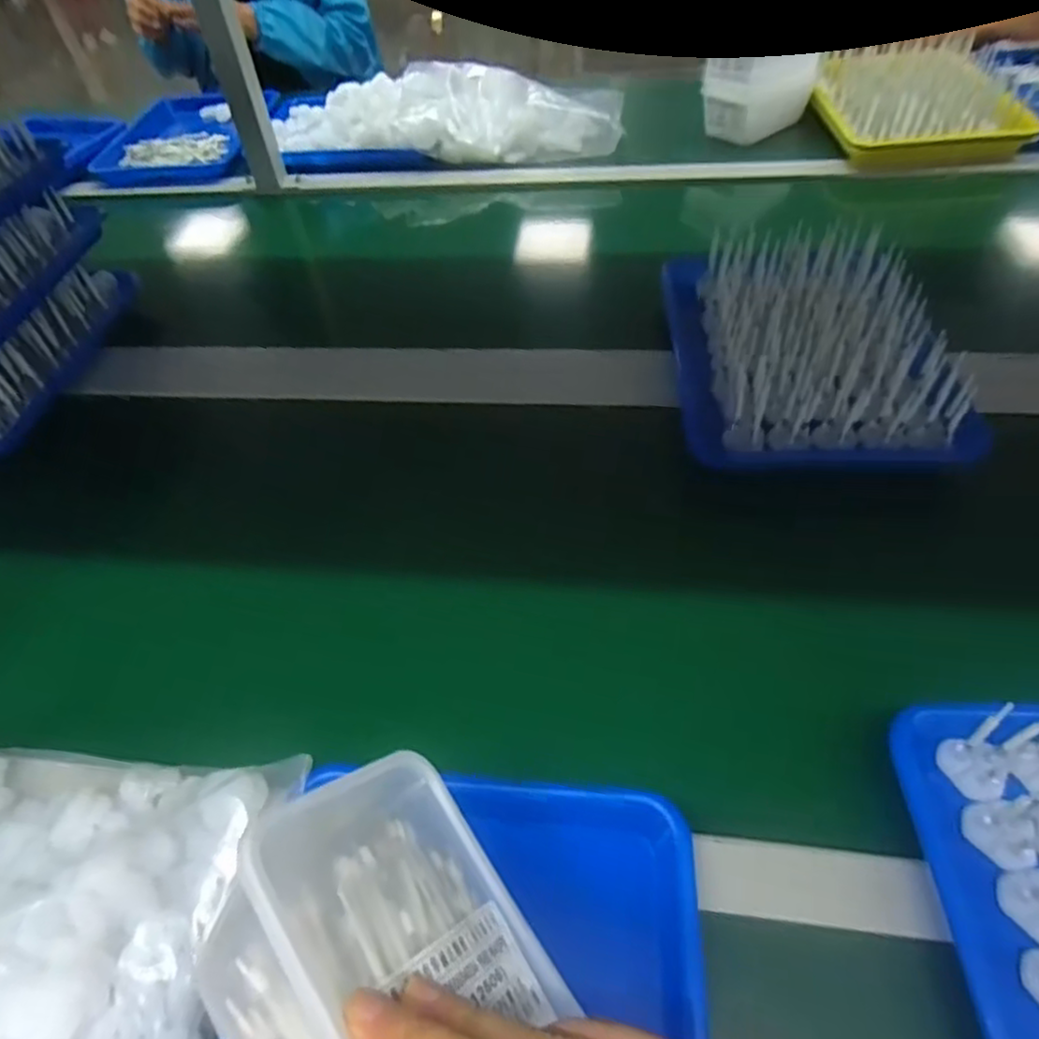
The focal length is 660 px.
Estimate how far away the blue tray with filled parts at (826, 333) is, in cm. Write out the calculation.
Opposite edges: (675, 375), (968, 377)
True span ≈ 28.8 cm
Span in the image = √((968 − 675)² + (377 − 375)²) = 293 px
Distance = focal length × true span / span in the image = 660 × 28.8 / 293 = 64.9 cm
